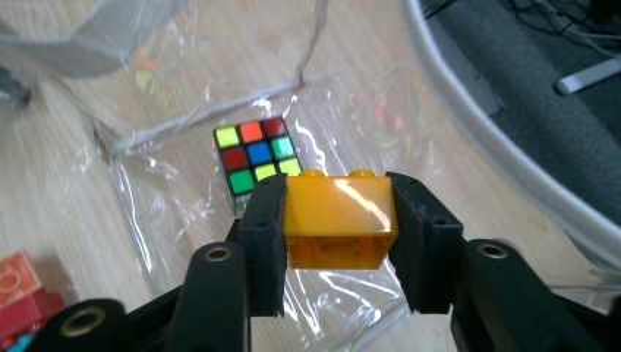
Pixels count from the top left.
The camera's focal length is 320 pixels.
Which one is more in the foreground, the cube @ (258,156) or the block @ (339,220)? block
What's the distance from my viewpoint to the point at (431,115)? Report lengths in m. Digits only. 0.35
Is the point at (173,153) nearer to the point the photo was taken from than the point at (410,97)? yep
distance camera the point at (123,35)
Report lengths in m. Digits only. 0.14
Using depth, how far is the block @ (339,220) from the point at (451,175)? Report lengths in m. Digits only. 0.28
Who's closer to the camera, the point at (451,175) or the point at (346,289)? point at (346,289)
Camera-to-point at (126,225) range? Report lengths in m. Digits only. 0.26
